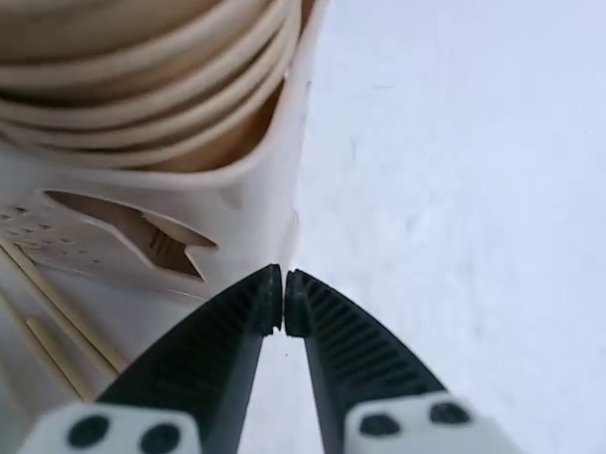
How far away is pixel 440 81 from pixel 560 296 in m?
0.167

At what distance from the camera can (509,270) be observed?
0.827 feet

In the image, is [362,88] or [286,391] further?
[362,88]

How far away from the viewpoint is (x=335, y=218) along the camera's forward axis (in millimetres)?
264

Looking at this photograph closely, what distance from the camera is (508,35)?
0.336 meters

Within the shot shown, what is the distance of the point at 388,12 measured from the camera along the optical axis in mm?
344

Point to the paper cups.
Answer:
(140,81)

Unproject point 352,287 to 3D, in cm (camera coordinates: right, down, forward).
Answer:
(2.8, 3.4, 24.5)

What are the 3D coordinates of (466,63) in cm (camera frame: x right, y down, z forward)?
(12.2, -12.2, 32.2)

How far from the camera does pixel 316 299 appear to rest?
0.400ft

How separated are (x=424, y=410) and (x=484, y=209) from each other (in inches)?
8.50

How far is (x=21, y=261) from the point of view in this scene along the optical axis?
0.247 m

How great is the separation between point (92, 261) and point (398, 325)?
0.159 m

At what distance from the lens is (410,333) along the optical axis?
23.5 centimetres

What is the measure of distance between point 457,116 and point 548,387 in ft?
0.586

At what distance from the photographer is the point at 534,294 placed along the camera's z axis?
0.246m

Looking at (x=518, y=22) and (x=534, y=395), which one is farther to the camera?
(x=518, y=22)

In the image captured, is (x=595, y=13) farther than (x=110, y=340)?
Yes
